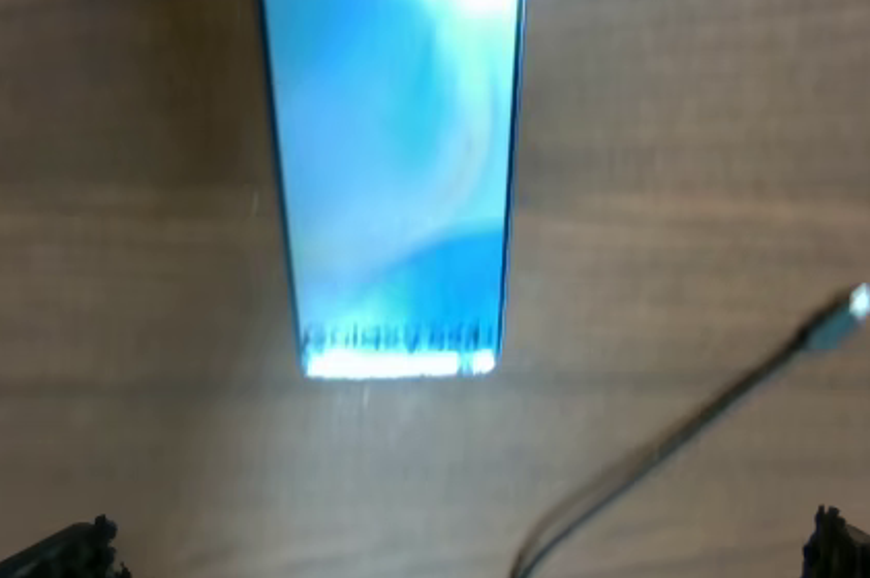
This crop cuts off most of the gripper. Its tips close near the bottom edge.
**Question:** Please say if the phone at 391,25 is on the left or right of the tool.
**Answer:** Left

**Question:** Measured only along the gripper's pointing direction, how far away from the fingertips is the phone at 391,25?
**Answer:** 0.138 meters

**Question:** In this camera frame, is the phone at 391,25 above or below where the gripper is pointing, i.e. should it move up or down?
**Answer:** Up

